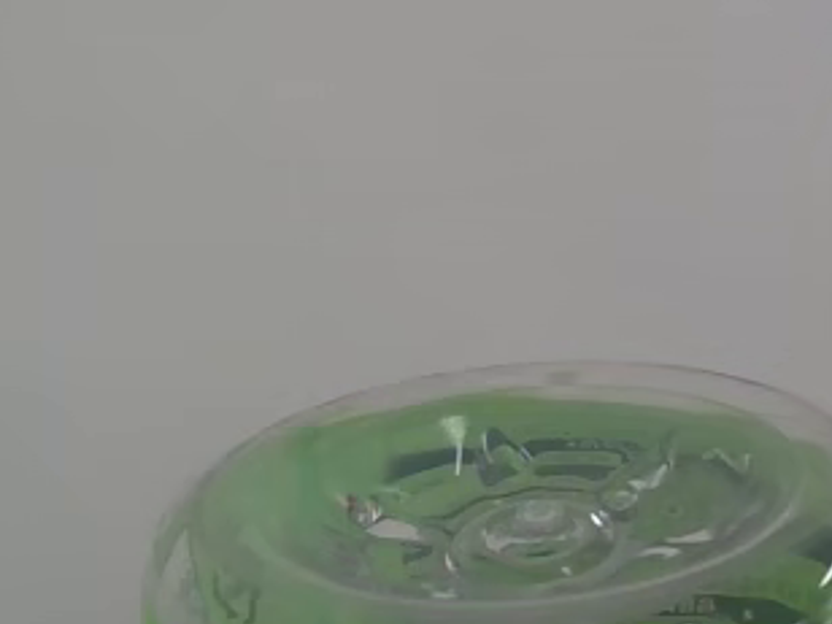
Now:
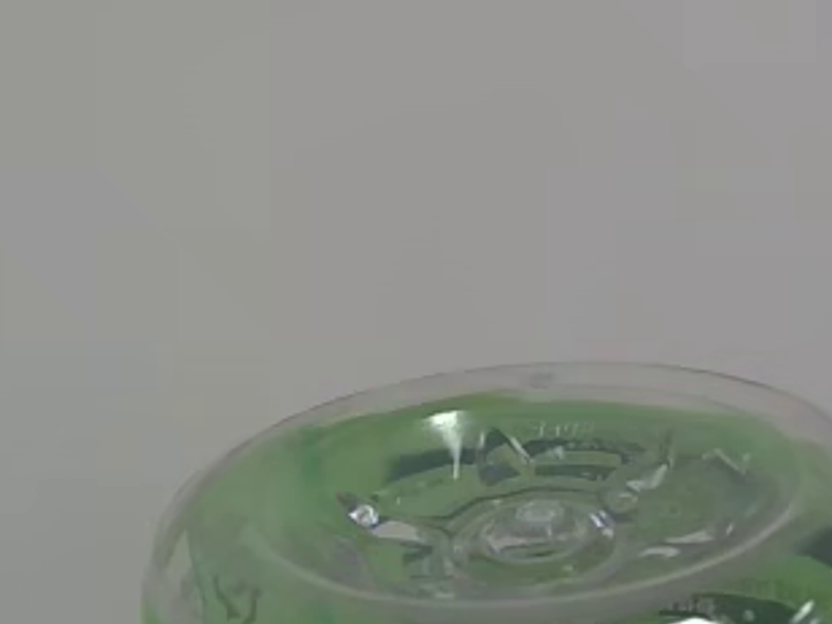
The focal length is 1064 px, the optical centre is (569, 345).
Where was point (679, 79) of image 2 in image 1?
out of view
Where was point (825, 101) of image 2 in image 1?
out of view
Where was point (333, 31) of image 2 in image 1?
out of view
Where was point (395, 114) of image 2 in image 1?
out of view
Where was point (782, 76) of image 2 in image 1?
out of view
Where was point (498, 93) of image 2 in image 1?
out of view
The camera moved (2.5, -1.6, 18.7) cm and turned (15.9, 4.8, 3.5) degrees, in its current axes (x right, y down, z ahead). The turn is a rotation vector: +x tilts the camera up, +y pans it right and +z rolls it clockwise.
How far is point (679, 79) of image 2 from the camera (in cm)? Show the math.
Match in image 1: out of view, so can't triangulate
Depth by eye ≈ 31.7 cm
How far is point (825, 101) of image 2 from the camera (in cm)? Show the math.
Match in image 1: out of view, so can't triangulate
Depth by eye ≈ 35.8 cm
